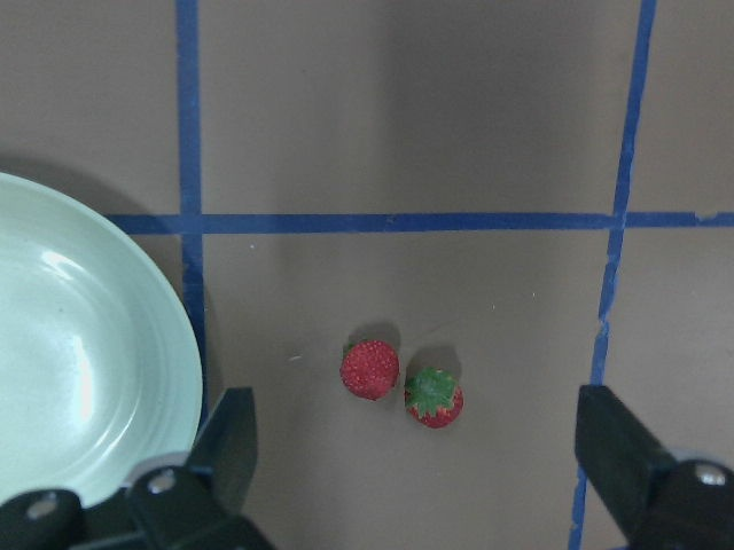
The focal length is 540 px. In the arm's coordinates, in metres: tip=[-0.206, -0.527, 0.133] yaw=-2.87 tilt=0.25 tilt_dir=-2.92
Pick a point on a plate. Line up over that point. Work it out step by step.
Plate: at (100, 366)
Going straight down, the gripper lands at: (341, 293)
Offset right in the image: about -0.120 m
Offset up in the image: about -0.026 m
Image right, in the arm's axes = (cos(yaw), sin(yaw)) = (cos(-2.87), sin(-2.87)) = (-0.963, -0.268)
Image up, in the arm's axes = (-sin(yaw), cos(yaw)) = (0.268, -0.963)
Move = offset right * image right + offset up * image up = -0.120 * (-0.963, -0.268) + (-0.026) * (0.268, -0.963) = (0.109, 0.057) m
Goal = tip + move = (-0.206, -0.527) + (0.109, 0.057) = (-0.097, -0.470) m
Length of the move = sqrt(0.109^2 + 0.057^2) = 0.123 m
Already lined up (within 0.02 m)? 0.123 >= 0.02, so no
